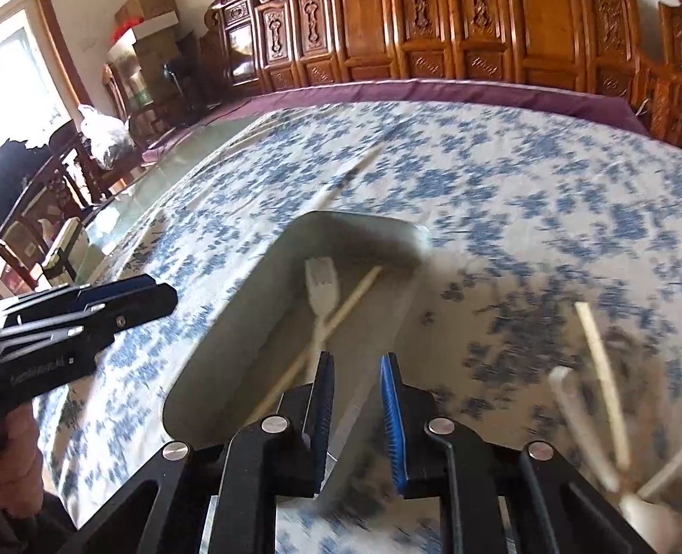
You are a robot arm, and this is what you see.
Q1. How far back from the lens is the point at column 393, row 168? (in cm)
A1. 39.1cm, roughly.

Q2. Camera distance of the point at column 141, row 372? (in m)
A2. It's roughly 0.271m from the lens.

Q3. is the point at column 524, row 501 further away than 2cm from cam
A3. Yes.

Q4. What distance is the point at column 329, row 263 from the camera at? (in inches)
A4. 10.5in, roughly.

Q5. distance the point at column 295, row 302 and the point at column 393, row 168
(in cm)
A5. Close to 22.1cm.

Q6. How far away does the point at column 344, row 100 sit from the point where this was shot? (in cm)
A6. It's roughly 98.1cm from the lens.

